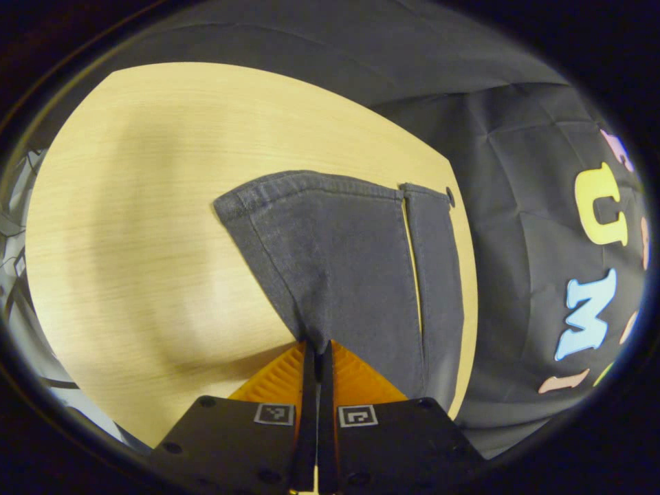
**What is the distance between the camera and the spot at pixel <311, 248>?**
171 mm

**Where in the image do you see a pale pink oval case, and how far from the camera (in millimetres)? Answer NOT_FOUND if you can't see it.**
NOT_FOUND

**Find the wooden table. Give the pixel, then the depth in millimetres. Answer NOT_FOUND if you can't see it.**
<150, 206>, 101 mm

